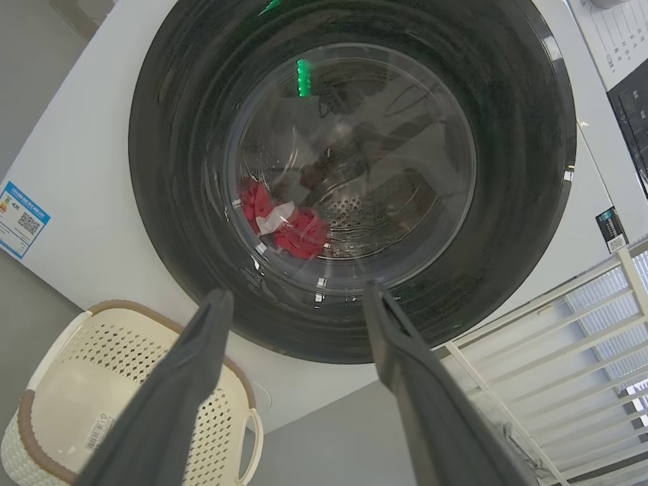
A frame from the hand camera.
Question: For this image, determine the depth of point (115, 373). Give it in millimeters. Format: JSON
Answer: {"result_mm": 476}

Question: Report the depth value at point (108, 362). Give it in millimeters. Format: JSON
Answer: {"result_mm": 468}

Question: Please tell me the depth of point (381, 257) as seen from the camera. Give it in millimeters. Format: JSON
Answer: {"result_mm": 474}

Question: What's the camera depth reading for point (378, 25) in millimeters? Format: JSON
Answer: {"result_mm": 308}

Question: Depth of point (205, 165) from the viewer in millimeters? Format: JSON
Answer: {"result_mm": 367}

